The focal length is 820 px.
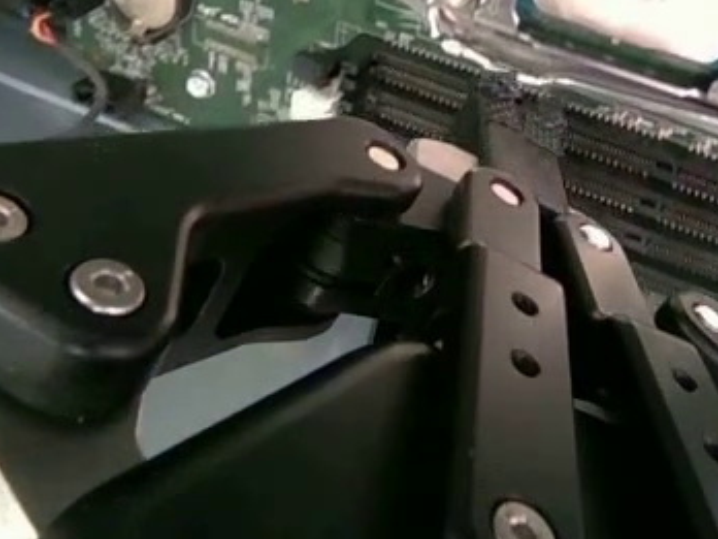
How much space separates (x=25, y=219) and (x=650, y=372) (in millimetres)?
66

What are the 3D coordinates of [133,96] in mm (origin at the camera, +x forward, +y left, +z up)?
(229, 62, 48)

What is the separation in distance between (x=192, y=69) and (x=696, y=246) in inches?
5.25

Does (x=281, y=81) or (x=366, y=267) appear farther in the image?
(x=281, y=81)

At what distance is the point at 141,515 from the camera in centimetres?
6.2

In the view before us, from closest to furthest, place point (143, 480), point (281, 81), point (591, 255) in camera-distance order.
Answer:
point (143, 480)
point (591, 255)
point (281, 81)

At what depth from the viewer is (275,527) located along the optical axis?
0.214 ft

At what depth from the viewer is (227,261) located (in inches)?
3.81

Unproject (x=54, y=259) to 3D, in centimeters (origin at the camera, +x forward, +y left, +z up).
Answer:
(7.4, 2.6, 0.1)

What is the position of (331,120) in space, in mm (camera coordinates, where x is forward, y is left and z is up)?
(114, 4, 21)

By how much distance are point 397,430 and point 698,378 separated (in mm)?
39

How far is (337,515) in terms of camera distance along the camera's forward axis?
0.068 meters

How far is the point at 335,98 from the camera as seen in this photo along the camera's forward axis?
18.1 cm

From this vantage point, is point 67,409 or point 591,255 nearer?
point 67,409

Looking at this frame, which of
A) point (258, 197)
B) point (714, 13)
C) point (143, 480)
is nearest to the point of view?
point (143, 480)

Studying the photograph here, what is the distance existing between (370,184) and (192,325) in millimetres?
28

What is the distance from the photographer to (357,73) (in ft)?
0.590

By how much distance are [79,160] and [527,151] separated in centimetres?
7.8

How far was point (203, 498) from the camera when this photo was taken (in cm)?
6.5

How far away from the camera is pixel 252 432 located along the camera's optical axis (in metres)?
0.072

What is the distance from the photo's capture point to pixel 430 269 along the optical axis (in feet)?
0.370
